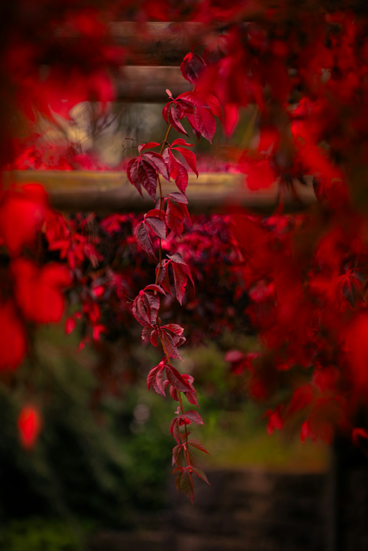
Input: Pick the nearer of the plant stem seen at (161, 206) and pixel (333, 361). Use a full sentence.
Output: Looking at the plant stem seen at (161, 206) and pixel (333, 361), what sits nearer the lens is the plant stem seen at (161, 206).
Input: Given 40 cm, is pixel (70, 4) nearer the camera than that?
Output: nope
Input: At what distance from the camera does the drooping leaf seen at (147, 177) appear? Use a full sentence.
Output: The photo places the drooping leaf seen at (147, 177) at a depth of 113.9 cm.
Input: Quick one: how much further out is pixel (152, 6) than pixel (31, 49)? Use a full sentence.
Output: Pixel (152, 6) is more remote from the camera than pixel (31, 49) by 14.3 cm.
